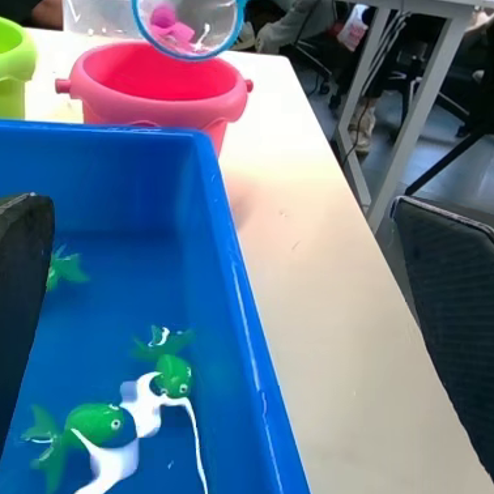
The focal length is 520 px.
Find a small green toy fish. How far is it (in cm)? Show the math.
Location: (165, 343)
Edges: (135, 343), (188, 343)
Apparent span = 188 - 135 = 53 px
Physical span ≈ 2.6 cm
Depth = focal length × physical span / apparent span = 520 × 2.6 / 53 = 25.5 cm
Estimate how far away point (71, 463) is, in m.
0.20
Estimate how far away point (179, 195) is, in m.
0.30
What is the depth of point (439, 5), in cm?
111.8
